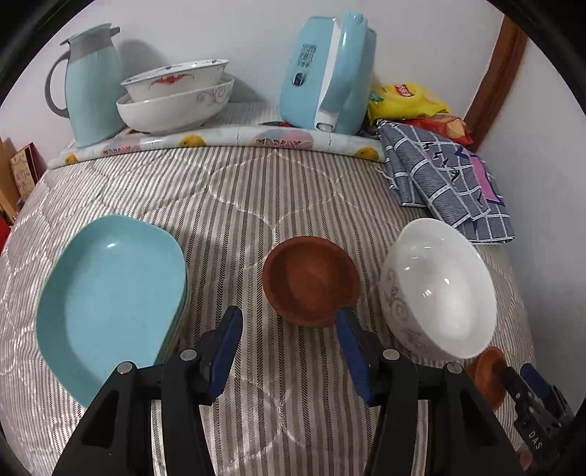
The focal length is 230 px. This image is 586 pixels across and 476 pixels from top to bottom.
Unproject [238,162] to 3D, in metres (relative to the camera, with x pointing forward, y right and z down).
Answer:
(0.259, -0.064, -0.114)

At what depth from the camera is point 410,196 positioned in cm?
25.2

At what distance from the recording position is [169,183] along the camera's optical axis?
226mm

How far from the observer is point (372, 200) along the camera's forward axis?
10.21 inches

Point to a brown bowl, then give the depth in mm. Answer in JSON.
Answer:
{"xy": [311, 280], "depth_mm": 176}

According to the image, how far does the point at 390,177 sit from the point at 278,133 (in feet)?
0.535

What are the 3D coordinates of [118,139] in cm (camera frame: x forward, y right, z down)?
(24.3, -27.0, -18.1)

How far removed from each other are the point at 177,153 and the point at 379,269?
0.289 metres

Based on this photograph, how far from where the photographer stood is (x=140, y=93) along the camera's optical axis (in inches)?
7.68

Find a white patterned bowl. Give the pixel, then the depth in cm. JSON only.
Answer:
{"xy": [439, 289], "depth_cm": 18.2}

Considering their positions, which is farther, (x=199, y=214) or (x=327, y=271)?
(x=199, y=214)

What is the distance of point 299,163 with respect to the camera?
0.907 feet

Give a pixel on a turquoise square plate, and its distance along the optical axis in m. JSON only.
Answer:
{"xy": [109, 293], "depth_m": 0.142}

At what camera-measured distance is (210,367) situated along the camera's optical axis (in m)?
0.069

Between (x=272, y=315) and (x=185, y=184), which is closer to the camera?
(x=272, y=315)

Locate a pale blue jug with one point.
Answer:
[91, 80]

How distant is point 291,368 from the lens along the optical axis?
0.148 metres

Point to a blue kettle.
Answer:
(325, 73)

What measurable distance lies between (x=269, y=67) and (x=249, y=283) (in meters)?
0.411

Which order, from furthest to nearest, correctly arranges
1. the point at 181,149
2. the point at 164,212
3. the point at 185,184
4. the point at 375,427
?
the point at 181,149, the point at 185,184, the point at 164,212, the point at 375,427

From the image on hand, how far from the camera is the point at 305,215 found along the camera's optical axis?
0.228 meters

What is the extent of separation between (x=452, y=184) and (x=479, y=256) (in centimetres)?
15.5
